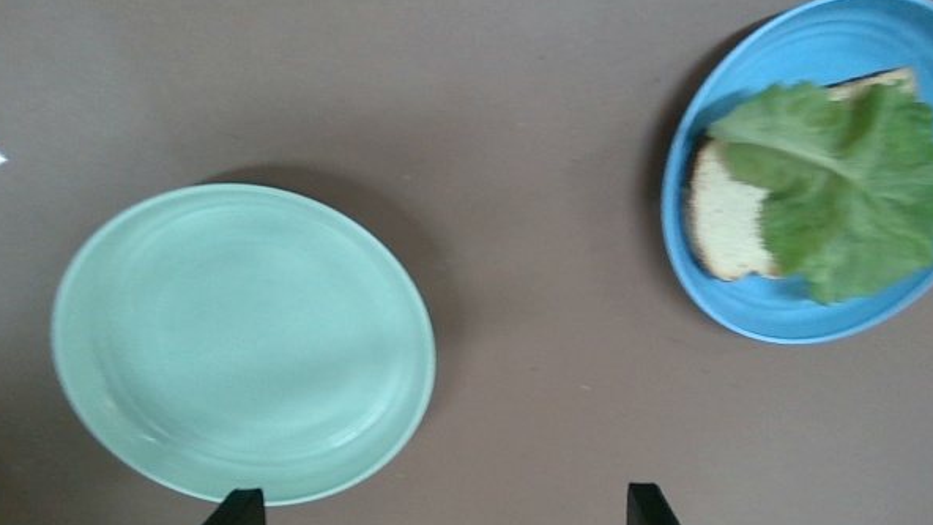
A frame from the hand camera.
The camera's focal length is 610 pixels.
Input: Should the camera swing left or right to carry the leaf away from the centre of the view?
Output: left
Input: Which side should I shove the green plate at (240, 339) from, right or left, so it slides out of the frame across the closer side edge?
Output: right
